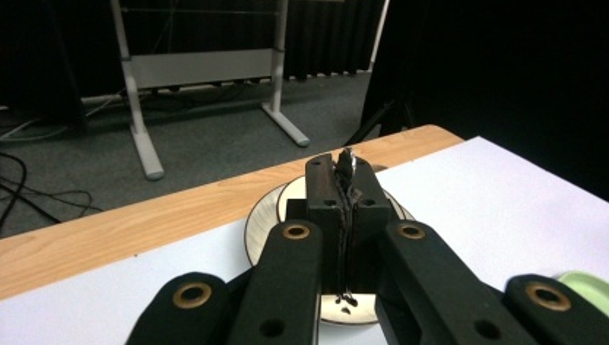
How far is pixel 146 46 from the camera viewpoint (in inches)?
67.59

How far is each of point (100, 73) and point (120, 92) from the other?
0.452 ft

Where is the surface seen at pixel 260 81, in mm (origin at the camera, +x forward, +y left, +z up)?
(2333, 322, 673)

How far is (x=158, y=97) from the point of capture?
195.4 centimetres

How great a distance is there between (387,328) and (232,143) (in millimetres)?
1619

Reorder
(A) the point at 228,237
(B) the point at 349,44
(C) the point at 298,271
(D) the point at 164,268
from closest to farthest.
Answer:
1. (C) the point at 298,271
2. (D) the point at 164,268
3. (A) the point at 228,237
4. (B) the point at 349,44

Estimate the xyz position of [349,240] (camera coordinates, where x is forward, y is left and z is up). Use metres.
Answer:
(0.084, -0.012, -0.018)

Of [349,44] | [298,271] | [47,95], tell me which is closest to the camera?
[298,271]

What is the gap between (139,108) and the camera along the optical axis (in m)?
1.486

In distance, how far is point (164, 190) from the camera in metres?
1.297

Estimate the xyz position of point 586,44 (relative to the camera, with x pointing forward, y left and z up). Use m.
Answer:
(0.796, -0.716, 0.325)

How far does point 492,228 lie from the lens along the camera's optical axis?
0.393 metres

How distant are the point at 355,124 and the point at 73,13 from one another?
5.271 feet

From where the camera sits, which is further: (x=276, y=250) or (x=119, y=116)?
(x=119, y=116)

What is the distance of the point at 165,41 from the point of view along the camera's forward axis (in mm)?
1752

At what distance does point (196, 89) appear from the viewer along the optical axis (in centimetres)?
211.1

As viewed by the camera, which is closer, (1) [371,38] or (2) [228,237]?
(2) [228,237]

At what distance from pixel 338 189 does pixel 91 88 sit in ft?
6.996

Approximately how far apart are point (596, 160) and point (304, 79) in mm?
1978

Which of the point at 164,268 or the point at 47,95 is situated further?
the point at 47,95

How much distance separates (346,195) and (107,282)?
273mm

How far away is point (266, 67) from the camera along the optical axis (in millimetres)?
1789

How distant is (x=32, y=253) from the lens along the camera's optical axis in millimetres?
308
